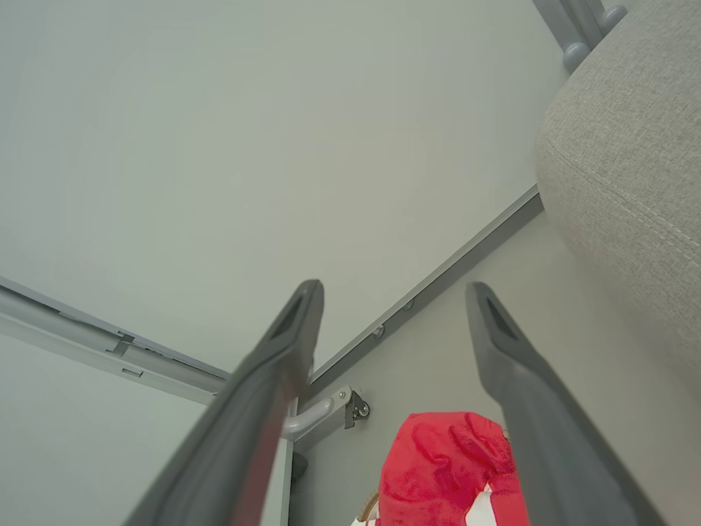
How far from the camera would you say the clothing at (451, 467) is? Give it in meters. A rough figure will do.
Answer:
Close to 0.40 m.
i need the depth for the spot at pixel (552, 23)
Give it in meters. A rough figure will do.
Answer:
About 0.50 m.
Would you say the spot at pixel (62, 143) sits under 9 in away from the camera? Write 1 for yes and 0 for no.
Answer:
0
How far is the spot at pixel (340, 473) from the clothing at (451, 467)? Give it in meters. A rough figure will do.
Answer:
~0.46 m
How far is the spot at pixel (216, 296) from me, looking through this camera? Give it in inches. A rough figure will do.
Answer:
I'd estimate 30 in.
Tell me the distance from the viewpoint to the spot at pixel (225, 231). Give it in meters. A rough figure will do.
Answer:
Its depth is about 0.68 m.
